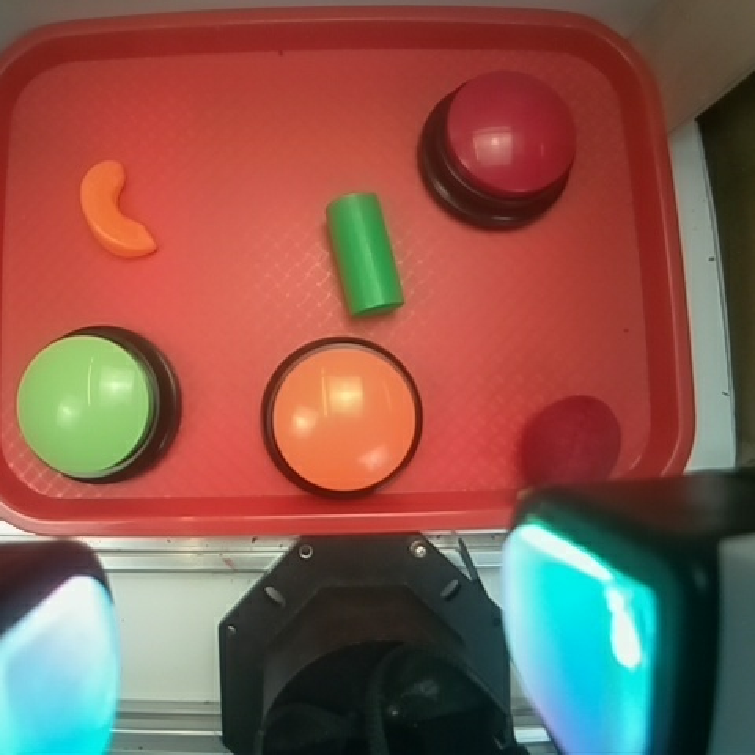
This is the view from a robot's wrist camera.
Prompt: open gripper how much for the green cylinder @ (364, 254)?
Response: 3.2 centimeters or so.

Prompt: I'm about to grab the orange button @ (340, 412). How wide is it?
Response: I'd put it at 8.4 centimeters.

Prompt: Seen from the camera, which is farther off, the green button @ (90, 403) or the red tray @ (232, 95)?
Response: It's the red tray.

Prompt: Tell me how far it is between the green cylinder @ (364, 254) and the orange button @ (340, 412).
Response: About 9.3 centimeters apart.

Prompt: Check the length of the green cylinder @ (364, 254).
Response: around 6.9 centimeters

Prompt: What's the z-distance of the orange crescent @ (115, 213) from the camera?
Response: 31.2 centimeters or so.

